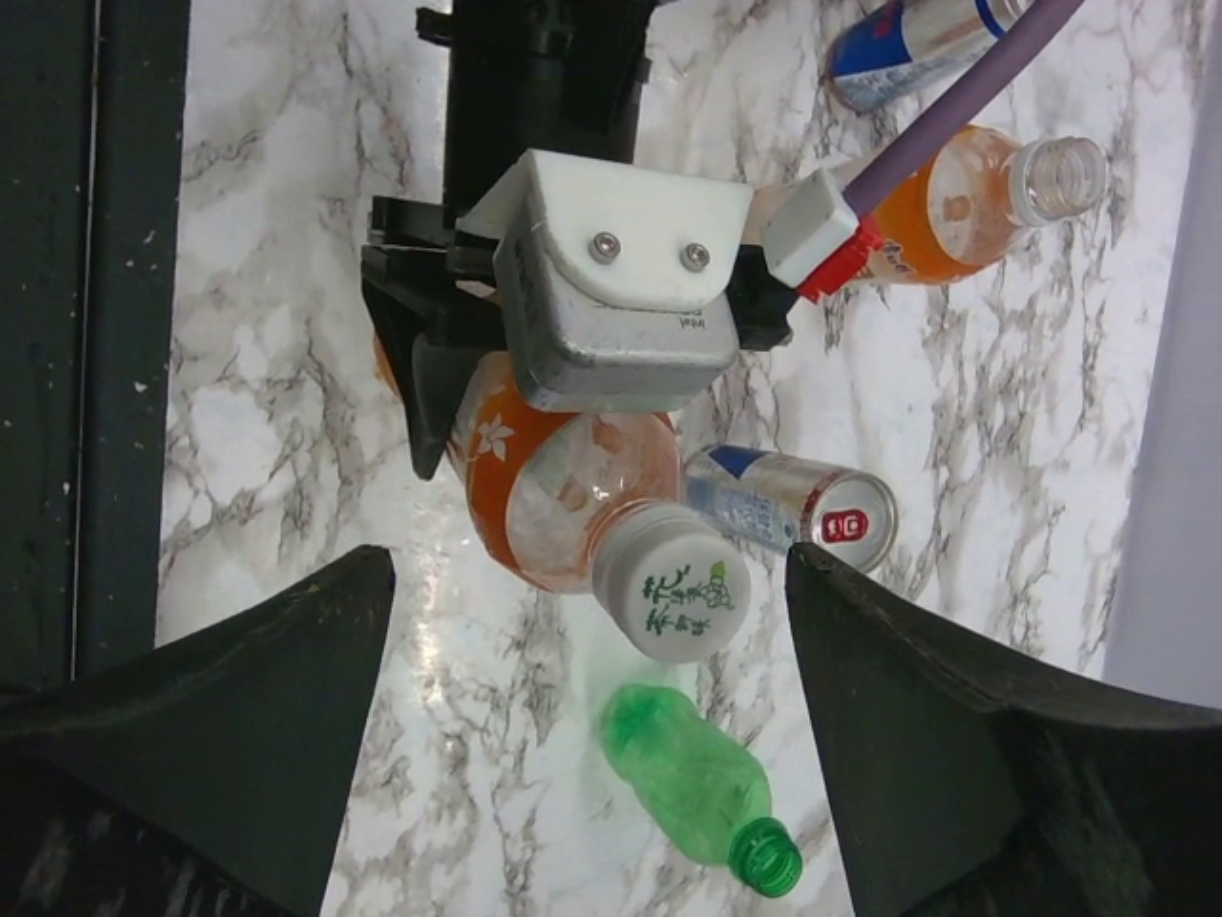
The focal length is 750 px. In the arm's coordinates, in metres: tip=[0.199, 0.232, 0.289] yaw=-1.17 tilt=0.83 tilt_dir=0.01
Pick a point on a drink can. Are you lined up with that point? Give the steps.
Drink can: pixel (770, 497)
Where the gripper would land if it went straight down: (531, 525)
Error right in the picture ~ 0.161 m
Error up in the picture ~ -0.026 m (measured parallel to the ground, though from here the point appears above the landing spot)
Picture right, in the arm's axes = (cos(yaw), sin(yaw)) = (cos(-1.17), sin(-1.17)) = (0.390, -0.921)
Picture up, in the arm's axes = (-sin(yaw), cos(yaw)) = (0.921, 0.390)
Move = error right * picture right + error up * picture up = 0.161 * (0.390, -0.921) + (-0.026) * (0.921, 0.390) = (0.039, -0.158) m
New position = tip + move = (0.199, 0.232) + (0.039, -0.158) = (0.238, 0.074) m
Distance to move = sqrt(0.039**2 + (-0.158)**2) = 0.163 m
Lined up (within 0.02 m)? 0.163 >= 0.02, so no
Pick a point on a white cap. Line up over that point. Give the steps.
White cap: pixel (669, 577)
Where the gripper would land if it went straight down: (531, 525)
Error right in the picture ~ 0.018 m
Error up in the picture ~ -0.006 m
Picture right, in the arm's axes = (cos(yaw), sin(yaw)) = (cos(-1.17), sin(-1.17)) = (0.390, -0.921)
Picture up, in the arm's axes = (-sin(yaw), cos(yaw)) = (0.921, 0.390)
Move = error right * picture right + error up * picture up = 0.018 * (0.390, -0.921) + (-0.006) * (0.921, 0.390) = (0.001, -0.019) m
New position = tip + move = (0.199, 0.232) + (0.001, -0.019) = (0.200, 0.213) m
Distance to move = sqrt(0.001**2 + (-0.019)**2) = 0.019 m
Lined up to begin with (within 0.02 m)? 0.019 < 0.02, so yes
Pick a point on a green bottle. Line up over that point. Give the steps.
Green bottle: pixel (697, 782)
Where the gripper would land if it went straight down: (531, 525)
Error right in the picture ~ 0.120 m
Error up in the picture ~ -0.167 m
Picture right, in the arm's axes = (cos(yaw), sin(yaw)) = (cos(-1.17), sin(-1.17)) = (0.390, -0.921)
Picture up, in the arm's axes = (-sin(yaw), cos(yaw)) = (0.921, 0.390)
Move = error right * picture right + error up * picture up = 0.120 * (0.390, -0.921) + (-0.167) * (0.921, 0.390) = (-0.107, -0.176) m
New position = tip + move = (0.199, 0.232) + (-0.107, -0.176) = (0.092, 0.056) m
Distance to move = sqrt((-0.107)**2 + (-0.176)**2) = 0.206 m
Lined up to begin with (within 0.02 m)? 0.206 >= 0.02, so no
